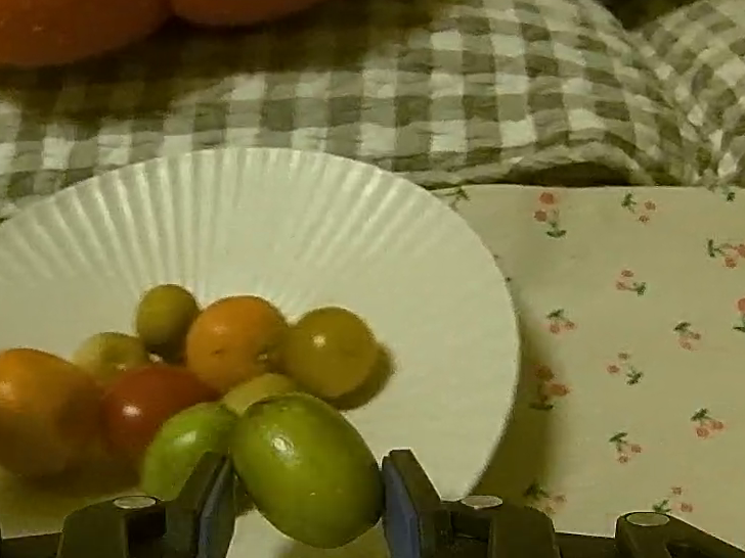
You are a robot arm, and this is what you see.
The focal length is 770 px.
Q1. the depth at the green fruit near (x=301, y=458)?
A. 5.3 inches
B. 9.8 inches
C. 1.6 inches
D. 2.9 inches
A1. A. 5.3 inches

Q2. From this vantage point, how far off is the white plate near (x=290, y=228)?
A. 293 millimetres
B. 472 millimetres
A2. A. 293 millimetres

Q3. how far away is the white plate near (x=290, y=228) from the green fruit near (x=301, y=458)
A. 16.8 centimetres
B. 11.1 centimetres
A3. A. 16.8 centimetres

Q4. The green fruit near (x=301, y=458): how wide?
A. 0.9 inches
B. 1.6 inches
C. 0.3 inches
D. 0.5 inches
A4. A. 0.9 inches

